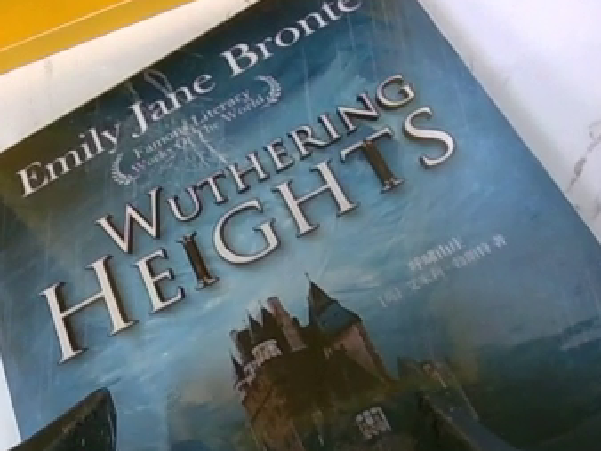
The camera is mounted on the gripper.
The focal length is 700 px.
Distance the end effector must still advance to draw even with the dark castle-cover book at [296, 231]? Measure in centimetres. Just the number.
4.8

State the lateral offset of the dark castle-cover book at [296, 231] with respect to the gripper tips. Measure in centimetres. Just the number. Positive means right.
0.9

